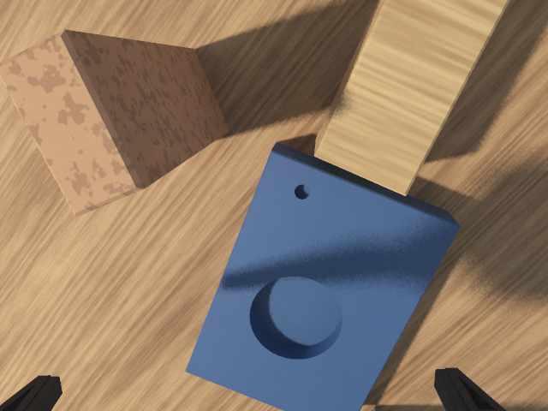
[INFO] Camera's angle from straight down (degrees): 17 deg
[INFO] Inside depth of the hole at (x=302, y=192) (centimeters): 0.3 cm
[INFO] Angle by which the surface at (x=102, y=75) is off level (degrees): 90 deg
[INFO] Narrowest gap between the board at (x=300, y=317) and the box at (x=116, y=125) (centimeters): 1.5 cm
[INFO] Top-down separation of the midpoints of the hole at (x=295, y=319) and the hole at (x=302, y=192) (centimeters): 4.2 cm
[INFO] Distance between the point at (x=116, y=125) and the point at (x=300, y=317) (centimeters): 10.3 cm
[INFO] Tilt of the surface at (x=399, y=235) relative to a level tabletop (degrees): 0 deg
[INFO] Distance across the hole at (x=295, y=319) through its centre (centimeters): 3.0 cm
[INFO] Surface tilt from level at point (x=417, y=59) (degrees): 0 deg
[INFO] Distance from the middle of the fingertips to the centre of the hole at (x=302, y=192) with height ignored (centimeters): 3.8 cm
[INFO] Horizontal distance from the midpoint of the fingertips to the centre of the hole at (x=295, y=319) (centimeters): 1.1 cm
